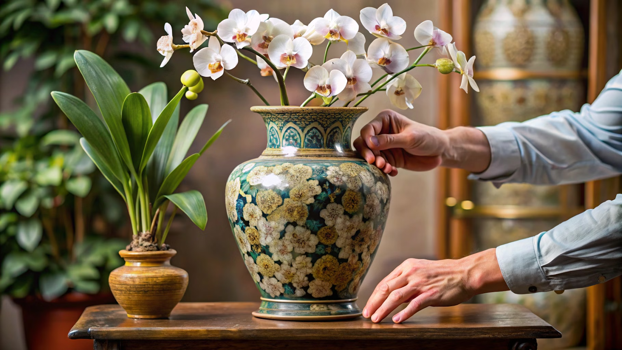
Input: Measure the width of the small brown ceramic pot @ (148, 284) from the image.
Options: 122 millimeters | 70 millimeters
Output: 122 millimeters
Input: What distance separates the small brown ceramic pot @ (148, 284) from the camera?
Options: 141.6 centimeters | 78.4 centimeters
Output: 141.6 centimeters
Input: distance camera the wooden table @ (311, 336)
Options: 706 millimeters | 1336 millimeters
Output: 1336 millimeters
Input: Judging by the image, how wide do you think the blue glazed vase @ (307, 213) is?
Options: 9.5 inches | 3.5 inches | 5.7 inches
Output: 9.5 inches
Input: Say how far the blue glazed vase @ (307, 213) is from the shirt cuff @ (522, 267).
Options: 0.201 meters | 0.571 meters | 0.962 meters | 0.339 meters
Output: 0.339 meters
